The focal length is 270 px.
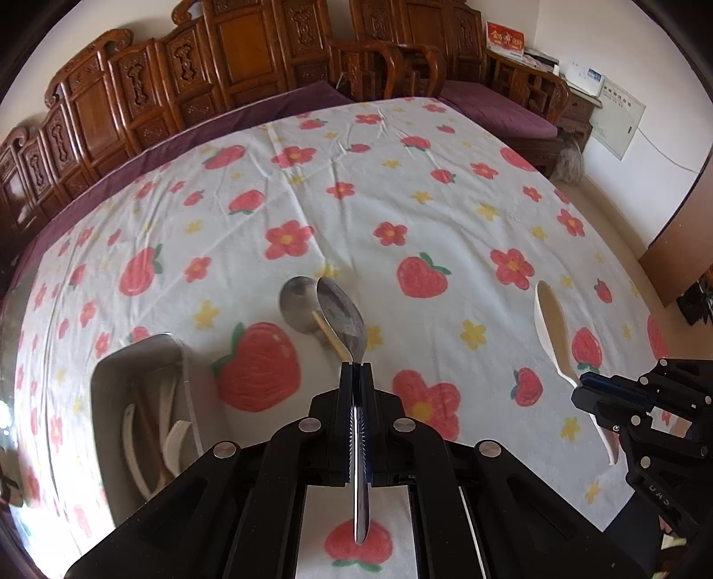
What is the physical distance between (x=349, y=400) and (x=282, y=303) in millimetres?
153

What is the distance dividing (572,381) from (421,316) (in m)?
0.139

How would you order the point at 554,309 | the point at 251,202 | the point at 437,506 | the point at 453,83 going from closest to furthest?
the point at 437,506, the point at 554,309, the point at 251,202, the point at 453,83

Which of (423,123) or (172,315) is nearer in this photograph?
(172,315)

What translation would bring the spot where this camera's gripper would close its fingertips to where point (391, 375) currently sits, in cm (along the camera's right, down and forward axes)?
(2.8, 2.3, 8.0)

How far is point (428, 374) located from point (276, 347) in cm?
12.7

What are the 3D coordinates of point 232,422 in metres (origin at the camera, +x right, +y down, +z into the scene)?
(-0.100, 0.097, 0.192)

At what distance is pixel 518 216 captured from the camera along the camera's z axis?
299 mm

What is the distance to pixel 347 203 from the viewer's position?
30.8 cm

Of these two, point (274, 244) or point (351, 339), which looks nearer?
point (351, 339)

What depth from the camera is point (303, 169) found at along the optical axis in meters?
0.348

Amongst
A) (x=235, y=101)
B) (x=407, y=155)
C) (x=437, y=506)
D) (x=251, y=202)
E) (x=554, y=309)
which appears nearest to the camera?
(x=437, y=506)

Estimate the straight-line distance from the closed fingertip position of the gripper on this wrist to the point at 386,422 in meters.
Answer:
0.048

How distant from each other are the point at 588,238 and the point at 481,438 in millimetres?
332

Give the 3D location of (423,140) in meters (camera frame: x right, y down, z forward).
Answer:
(0.111, -0.269, 0.387)

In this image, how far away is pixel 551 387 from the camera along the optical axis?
7.70 inches

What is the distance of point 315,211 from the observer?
11.93 inches

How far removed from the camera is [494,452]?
6.3cm

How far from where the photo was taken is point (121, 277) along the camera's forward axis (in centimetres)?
27.1

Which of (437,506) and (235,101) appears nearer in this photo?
(437,506)

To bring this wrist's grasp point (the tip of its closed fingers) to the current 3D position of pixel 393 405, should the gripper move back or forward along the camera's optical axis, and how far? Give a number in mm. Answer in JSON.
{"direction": "back", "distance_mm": 38}

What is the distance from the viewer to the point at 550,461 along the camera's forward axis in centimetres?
16.3

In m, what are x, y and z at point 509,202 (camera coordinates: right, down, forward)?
(0.207, -0.136, 0.312)

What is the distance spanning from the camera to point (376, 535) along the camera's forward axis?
0.148 meters

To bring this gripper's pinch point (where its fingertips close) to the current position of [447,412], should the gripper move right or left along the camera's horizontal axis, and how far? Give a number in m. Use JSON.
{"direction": "right", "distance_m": 0.071}

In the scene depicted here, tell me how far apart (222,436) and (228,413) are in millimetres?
26

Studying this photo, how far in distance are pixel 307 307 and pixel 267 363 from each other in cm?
5.8
